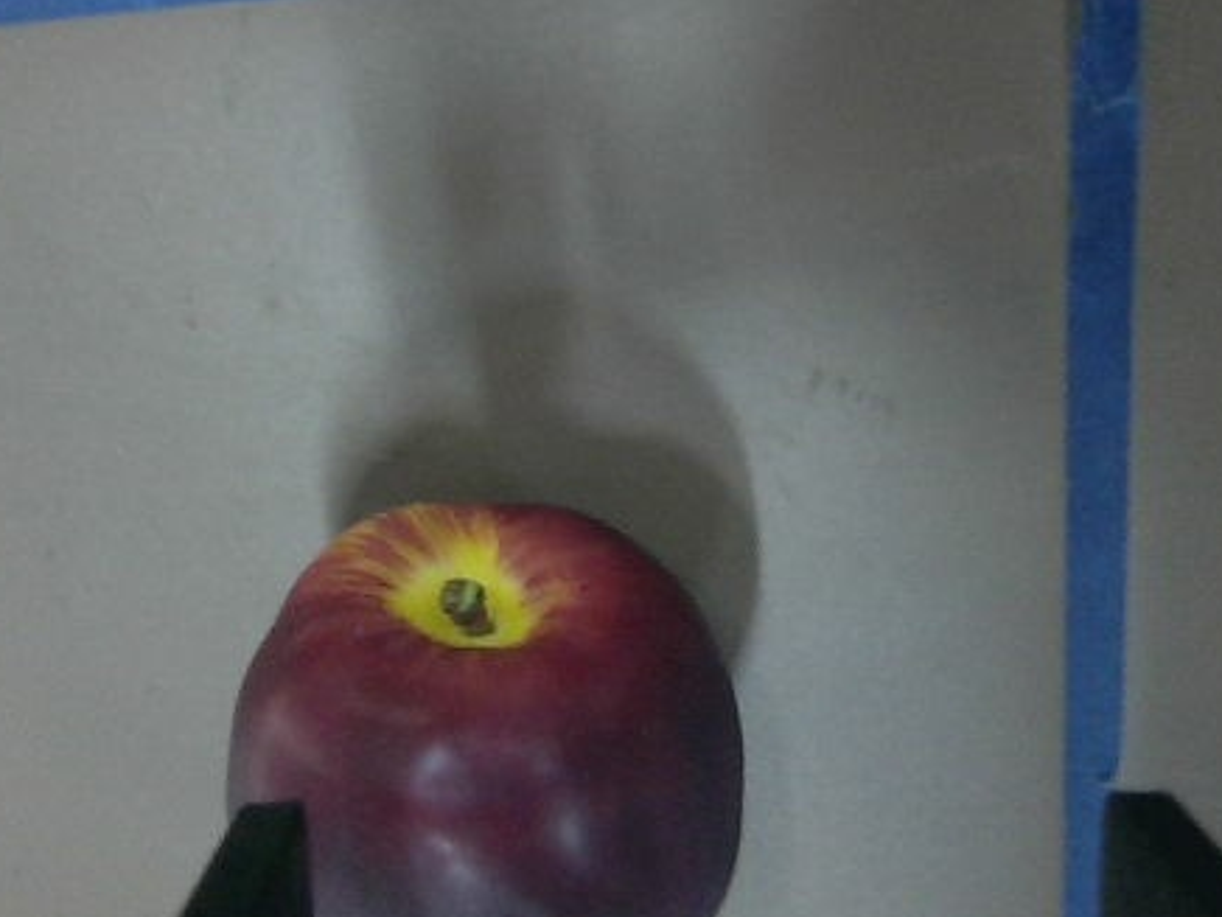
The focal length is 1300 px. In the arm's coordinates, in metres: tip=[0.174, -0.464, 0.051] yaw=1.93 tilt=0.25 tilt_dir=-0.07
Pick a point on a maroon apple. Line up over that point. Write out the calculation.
Maroon apple: at (483, 761)
Spot straight below the gripper: (705, 664)
Offset right in the image ≈ -0.028 m
Offset up in the image ≈ -0.001 m
Image right, in the arm's axes = (cos(yaw), sin(yaw)) = (cos(1.93), sin(1.93)) = (-0.352, 0.936)
Image up, in the arm's axes = (-sin(yaw), cos(yaw)) = (-0.936, -0.352)
Move = offset right × image right + offset up × image up = -0.028 × (-0.352, 0.936) + (-0.001) × (-0.936, -0.352) = (0.011, -0.026) m
Goal = tip + move = (0.174, -0.464) + (0.011, -0.026) = (0.185, -0.490) m
Length of the move = √(0.011² + (-0.026)²) = 0.028 m
Lined up before the move (within 0.02 m)? 0.028 ≥ 0.02, so no
